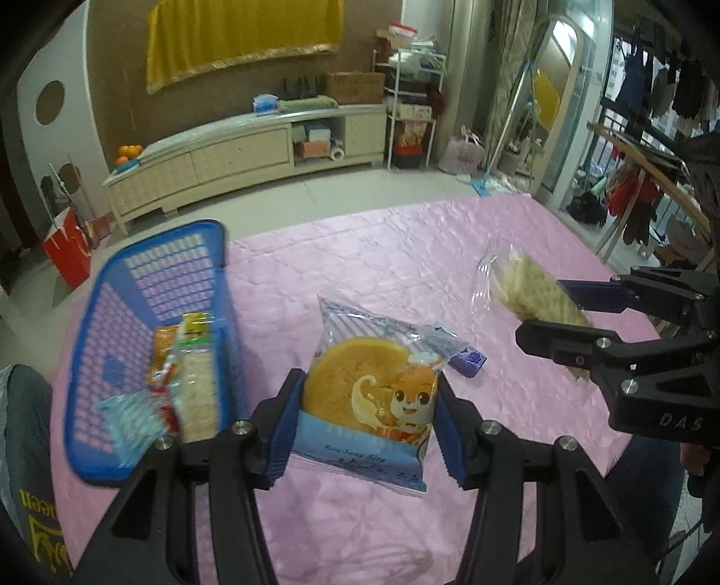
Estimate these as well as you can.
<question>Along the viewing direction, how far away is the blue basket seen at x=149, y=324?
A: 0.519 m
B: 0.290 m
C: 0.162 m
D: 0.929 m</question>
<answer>B</answer>
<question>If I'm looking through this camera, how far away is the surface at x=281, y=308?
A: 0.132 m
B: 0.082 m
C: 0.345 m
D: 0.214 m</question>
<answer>C</answer>
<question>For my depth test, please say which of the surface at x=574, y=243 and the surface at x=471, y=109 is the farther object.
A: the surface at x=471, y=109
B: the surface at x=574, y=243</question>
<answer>A</answer>
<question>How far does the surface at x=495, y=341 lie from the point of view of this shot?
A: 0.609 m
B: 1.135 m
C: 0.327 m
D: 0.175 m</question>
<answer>C</answer>
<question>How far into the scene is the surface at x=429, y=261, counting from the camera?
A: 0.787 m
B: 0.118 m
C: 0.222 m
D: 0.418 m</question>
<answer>D</answer>
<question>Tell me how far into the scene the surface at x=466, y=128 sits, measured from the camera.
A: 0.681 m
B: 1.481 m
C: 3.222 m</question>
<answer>B</answer>
